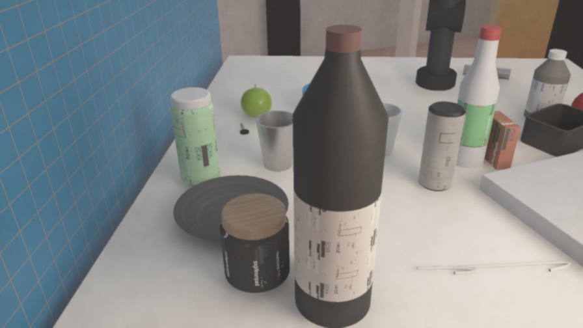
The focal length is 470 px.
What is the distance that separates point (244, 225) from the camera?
515 millimetres

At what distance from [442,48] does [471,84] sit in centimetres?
37.6

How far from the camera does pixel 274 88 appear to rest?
1.14 meters

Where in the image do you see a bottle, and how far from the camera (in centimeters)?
(548, 82), 91.5 centimeters

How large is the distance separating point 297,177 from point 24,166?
11.52 inches

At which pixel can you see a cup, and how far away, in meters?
(276, 139), 0.761 meters

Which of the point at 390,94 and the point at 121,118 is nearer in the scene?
the point at 121,118

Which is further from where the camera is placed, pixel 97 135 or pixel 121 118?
pixel 121 118

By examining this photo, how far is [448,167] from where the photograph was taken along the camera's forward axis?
0.72 m

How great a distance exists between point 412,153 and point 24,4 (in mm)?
631

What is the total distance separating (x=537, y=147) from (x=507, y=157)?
114 millimetres

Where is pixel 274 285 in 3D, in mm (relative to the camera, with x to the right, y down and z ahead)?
(-20, 143, 553)

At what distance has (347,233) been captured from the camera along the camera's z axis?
447 mm

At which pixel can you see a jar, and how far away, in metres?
(194,135), 0.711 metres

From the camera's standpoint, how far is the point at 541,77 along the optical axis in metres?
0.92

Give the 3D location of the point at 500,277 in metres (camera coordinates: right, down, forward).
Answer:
(0.255, 0.139, 0.574)

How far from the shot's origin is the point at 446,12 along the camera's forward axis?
1038 mm

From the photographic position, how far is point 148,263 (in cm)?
60.5

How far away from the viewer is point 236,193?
0.73 meters

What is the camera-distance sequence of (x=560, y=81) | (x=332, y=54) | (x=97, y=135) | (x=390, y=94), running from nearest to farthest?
(x=332, y=54) < (x=97, y=135) < (x=560, y=81) < (x=390, y=94)
